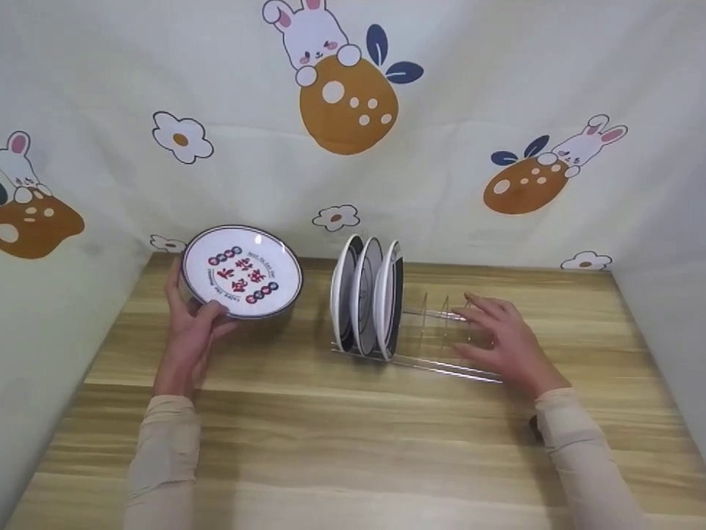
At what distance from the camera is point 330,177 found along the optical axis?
60.6cm

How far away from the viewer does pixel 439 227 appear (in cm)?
73.0

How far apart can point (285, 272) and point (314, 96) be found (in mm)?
303

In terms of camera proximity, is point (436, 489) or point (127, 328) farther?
point (127, 328)

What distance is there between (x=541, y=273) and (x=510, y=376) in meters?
0.335

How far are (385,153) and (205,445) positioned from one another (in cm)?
52.2

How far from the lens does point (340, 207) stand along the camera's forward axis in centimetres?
67.8

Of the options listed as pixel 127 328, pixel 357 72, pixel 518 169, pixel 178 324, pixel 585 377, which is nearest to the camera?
pixel 357 72

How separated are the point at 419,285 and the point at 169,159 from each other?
515mm

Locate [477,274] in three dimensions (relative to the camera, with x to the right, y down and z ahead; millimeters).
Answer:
(267, 20, 822)

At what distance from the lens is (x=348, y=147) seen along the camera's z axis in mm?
539

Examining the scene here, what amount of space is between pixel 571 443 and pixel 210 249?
60.5cm

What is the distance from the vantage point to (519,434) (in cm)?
59.9

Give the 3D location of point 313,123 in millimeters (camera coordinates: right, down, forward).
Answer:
(-53, -189, 516)

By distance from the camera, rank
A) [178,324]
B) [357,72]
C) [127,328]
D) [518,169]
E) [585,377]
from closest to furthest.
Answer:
1. [357,72]
2. [178,324]
3. [518,169]
4. [585,377]
5. [127,328]

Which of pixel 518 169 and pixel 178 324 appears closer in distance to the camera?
pixel 178 324

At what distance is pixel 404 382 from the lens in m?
0.659

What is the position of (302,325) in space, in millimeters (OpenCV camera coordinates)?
(-96, 115, 731)

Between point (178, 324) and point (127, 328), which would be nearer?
point (178, 324)

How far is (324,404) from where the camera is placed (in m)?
0.632

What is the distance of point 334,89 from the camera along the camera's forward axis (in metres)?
0.476

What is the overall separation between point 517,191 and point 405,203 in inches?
7.36

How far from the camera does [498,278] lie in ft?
2.662
